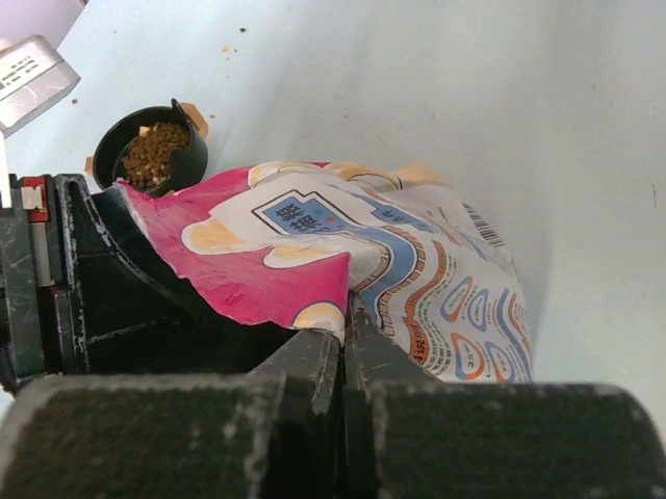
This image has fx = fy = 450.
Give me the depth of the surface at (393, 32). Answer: Roughly 59.0 centimetres.
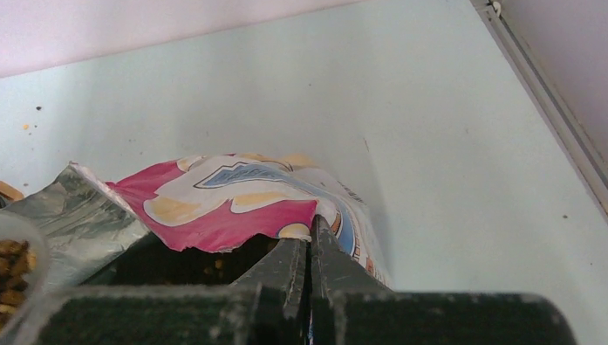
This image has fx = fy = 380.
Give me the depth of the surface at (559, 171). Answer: Roughly 46.8 centimetres.
